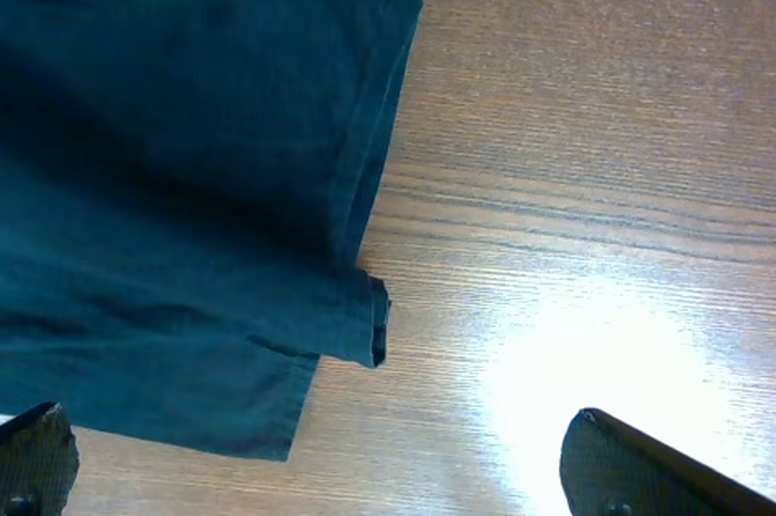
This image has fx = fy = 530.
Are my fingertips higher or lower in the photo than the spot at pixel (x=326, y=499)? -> higher
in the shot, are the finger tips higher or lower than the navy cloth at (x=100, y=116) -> lower
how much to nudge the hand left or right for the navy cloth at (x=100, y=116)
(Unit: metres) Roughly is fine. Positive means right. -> -0.11
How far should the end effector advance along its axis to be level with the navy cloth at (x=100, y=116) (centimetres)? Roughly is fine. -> 19
